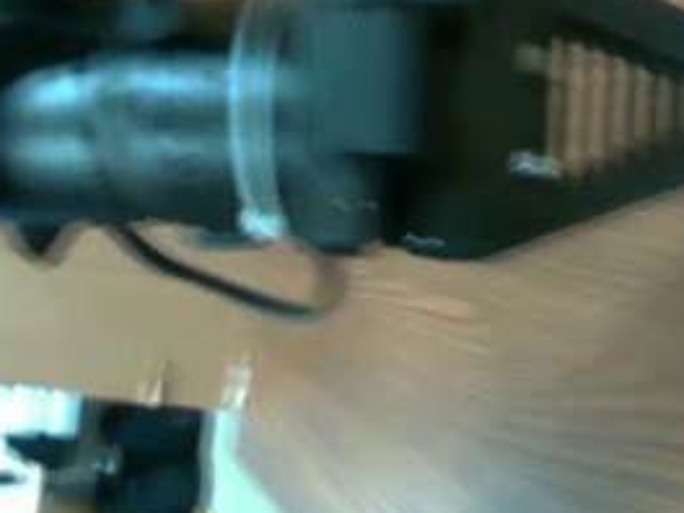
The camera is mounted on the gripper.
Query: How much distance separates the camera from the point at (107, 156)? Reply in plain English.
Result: The depth is 19.2 centimetres.
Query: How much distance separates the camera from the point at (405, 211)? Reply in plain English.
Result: The depth is 17.2 centimetres.
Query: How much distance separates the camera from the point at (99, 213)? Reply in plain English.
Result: The depth is 20.4 centimetres.
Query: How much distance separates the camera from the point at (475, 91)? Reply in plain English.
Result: The depth is 17.2 centimetres.
